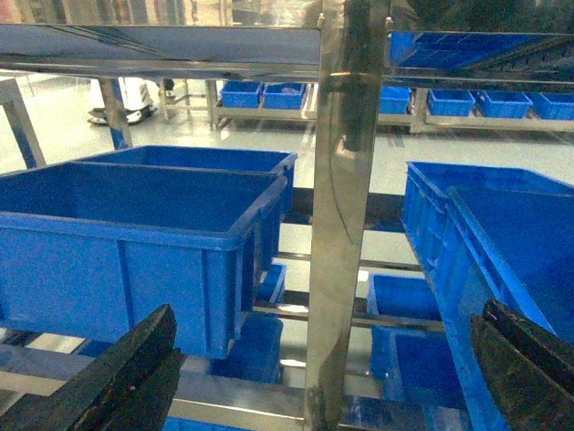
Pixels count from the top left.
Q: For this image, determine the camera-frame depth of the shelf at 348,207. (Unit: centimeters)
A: around 26.0 centimeters
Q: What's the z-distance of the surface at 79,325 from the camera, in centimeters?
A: around 47.8 centimeters
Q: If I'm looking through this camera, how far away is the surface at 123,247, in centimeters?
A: around 42.2 centimeters
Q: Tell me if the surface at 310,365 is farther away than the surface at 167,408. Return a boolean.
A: true
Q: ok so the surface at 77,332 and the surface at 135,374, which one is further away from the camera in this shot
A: the surface at 77,332
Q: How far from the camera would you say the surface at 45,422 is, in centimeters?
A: around 6.1 centimeters
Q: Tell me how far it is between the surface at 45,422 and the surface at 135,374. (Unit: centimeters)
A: around 1.9 centimeters
